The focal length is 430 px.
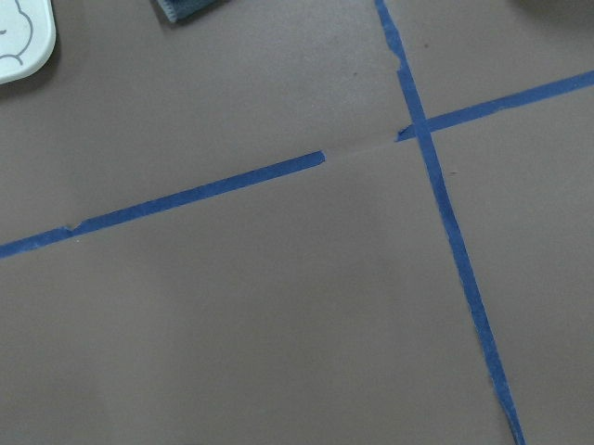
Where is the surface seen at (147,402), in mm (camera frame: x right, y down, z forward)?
(-107, 129, 305)

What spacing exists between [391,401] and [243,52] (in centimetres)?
27.3

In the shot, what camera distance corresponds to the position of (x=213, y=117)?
1.043 feet

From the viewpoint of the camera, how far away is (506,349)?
0.292 m

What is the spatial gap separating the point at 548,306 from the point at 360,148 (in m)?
0.169

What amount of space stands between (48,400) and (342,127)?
0.953 feet

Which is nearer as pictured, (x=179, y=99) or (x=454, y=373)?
(x=454, y=373)

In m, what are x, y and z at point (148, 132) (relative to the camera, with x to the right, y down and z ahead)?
(-0.111, -0.066, 0.320)

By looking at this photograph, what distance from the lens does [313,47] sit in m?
0.317

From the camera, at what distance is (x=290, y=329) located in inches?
11.92

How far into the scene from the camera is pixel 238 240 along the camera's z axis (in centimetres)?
31.0

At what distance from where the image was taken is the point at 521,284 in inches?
11.61

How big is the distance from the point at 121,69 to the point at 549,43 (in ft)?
1.035

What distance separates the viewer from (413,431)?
0.959 feet

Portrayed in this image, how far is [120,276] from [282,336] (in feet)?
0.414

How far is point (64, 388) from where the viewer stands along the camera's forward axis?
0.309 meters

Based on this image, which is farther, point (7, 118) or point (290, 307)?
point (7, 118)

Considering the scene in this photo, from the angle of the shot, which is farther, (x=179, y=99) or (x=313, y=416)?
(x=179, y=99)

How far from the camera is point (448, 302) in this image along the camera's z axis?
297mm

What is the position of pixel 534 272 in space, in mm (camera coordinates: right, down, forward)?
(162, 35, 295)

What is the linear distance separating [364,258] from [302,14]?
0.187 metres
